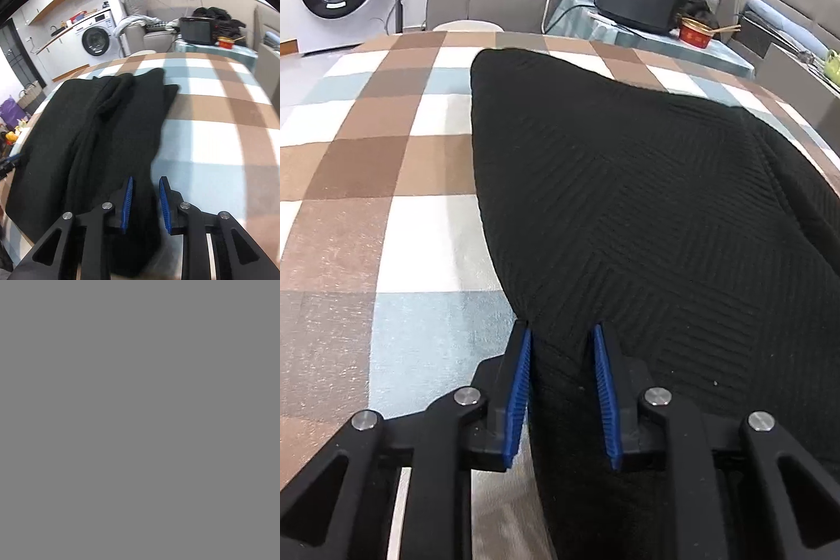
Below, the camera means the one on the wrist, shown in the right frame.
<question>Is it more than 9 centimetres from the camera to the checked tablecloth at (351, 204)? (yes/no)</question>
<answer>yes</answer>
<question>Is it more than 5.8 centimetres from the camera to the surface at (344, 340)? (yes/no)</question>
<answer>yes</answer>
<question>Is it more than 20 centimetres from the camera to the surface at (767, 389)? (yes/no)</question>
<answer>no</answer>
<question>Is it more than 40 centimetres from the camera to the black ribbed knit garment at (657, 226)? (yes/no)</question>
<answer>no</answer>
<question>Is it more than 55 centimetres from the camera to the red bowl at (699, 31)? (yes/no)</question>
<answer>yes</answer>
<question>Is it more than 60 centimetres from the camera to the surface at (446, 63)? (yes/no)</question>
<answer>no</answer>
